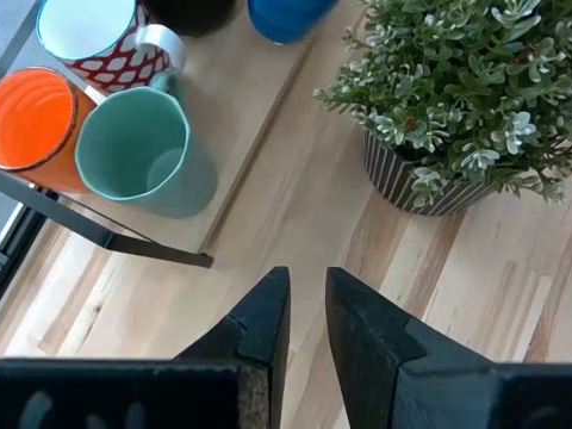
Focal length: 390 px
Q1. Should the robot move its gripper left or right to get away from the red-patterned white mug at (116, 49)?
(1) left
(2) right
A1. 2

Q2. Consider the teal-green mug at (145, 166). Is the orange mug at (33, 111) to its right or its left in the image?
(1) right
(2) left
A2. 2

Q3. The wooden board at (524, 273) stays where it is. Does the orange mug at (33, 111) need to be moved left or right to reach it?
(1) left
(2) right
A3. 2

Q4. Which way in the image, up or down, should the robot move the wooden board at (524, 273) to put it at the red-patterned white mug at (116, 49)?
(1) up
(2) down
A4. 1

